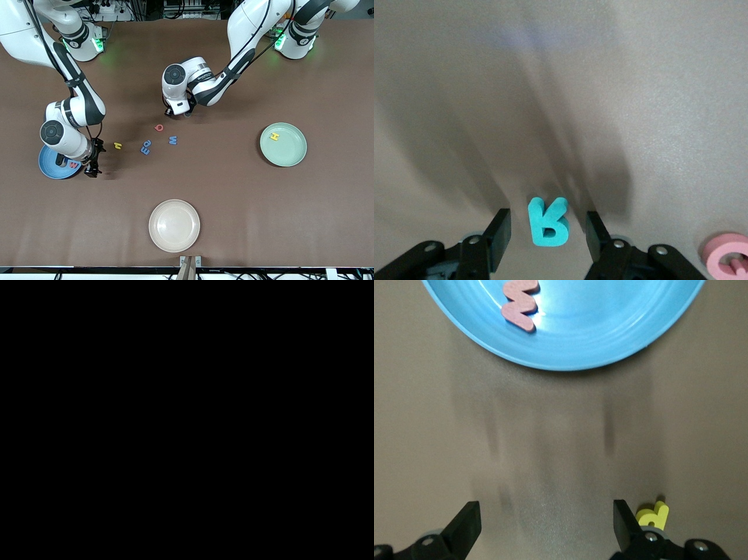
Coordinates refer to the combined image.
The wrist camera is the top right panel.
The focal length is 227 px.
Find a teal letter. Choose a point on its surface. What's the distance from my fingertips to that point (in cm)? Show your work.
Where the fingertips would meet: pixel (548, 227), depth: about 16.4 cm
Teal letter: pixel (548, 221), depth: about 14.9 cm
Ahead = object depth - fingertip depth = 14.9 - 16.4 = -1.5 cm
Right of the fingertips: about 0.1 cm
Down from the fingertips: about -1.1 cm
Total distance = sqrt(ahead^2 + right^2 + down^2) = sqrt((-1.5)^2 + 0.1^2 + (-1.1)^2) = 1.9 cm
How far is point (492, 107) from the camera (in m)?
0.14
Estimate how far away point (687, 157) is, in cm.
13.1
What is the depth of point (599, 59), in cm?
12.2
